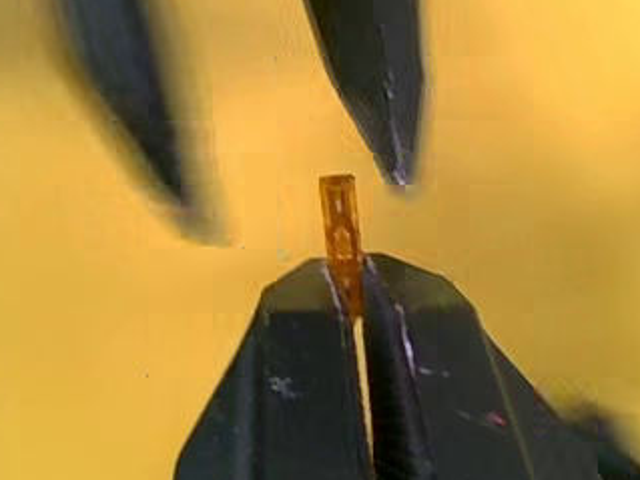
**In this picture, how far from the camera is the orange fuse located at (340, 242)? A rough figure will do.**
roughly 11 cm

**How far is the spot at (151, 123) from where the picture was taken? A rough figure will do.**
roughly 12 cm

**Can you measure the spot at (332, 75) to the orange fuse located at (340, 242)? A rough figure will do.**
roughly 5 cm

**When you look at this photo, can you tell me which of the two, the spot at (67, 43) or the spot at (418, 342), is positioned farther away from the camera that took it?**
the spot at (67, 43)

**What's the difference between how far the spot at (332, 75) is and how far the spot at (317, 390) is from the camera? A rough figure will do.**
roughly 8 cm

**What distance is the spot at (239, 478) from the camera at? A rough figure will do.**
roughly 6 cm

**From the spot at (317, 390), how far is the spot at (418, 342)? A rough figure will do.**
roughly 1 cm

